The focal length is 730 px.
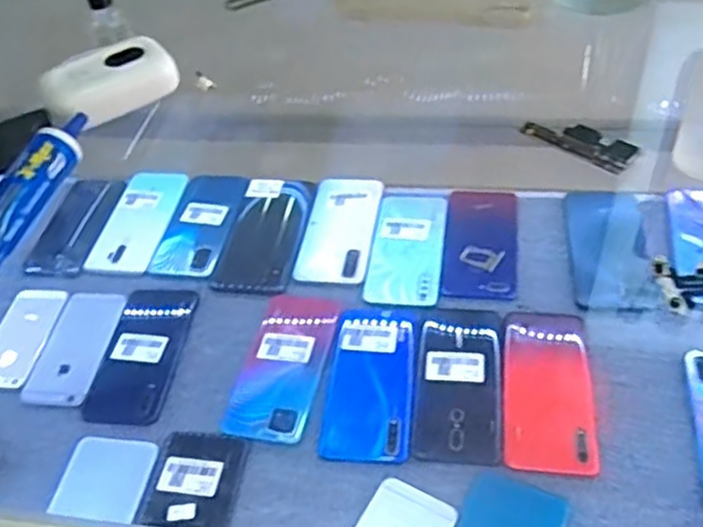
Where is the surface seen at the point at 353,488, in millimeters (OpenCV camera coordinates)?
(2, 181, 585)

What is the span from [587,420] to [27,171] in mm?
457

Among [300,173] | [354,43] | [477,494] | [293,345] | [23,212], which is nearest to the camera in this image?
[23,212]

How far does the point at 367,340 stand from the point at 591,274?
228mm

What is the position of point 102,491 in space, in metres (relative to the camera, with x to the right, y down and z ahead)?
(-0.202, 0.185, 0.588)

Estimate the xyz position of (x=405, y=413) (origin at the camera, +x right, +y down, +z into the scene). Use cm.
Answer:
(4.6, 12.8, 61.9)

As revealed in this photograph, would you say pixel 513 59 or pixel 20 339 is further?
pixel 513 59

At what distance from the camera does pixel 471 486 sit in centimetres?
57.6

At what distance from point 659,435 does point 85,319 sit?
541 millimetres

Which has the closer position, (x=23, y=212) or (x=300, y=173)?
(x=23, y=212)

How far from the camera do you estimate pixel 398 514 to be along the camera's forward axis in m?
0.56

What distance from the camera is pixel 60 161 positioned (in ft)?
1.44

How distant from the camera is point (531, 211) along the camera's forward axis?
77.2cm

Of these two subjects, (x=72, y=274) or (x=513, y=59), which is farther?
(x=513, y=59)

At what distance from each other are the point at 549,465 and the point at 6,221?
0.43 m

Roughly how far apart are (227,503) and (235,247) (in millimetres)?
298

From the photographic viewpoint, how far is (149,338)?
70.4 cm

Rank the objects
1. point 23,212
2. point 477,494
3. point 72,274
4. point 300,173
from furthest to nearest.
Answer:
point 300,173
point 72,274
point 477,494
point 23,212

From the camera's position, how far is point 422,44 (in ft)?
3.85

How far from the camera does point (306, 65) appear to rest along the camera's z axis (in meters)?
1.14

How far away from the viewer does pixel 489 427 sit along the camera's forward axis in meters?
0.61

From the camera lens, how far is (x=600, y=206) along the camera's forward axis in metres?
0.77

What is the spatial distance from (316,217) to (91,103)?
35.6 centimetres
